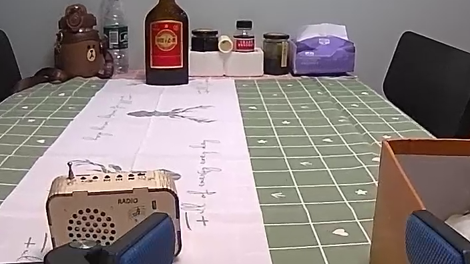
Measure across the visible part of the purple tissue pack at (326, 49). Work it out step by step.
Physical span: about 15.1 cm
Edge pixels: (292, 49), (355, 49)
Span in pixels = 355 - 292 = 63 px
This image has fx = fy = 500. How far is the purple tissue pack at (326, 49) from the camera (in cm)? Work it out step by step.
Distance from the camera = focal length * physical span / span in pixels = 500 * 15.1 / 63 = 119.8 cm
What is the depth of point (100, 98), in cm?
94.4
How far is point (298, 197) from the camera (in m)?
0.556
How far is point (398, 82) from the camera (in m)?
1.086
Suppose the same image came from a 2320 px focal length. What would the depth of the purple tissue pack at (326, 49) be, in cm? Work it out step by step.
Distance from the camera = focal length * physical span / span in pixels = 2320 * 15.1 / 63 = 556.1 cm
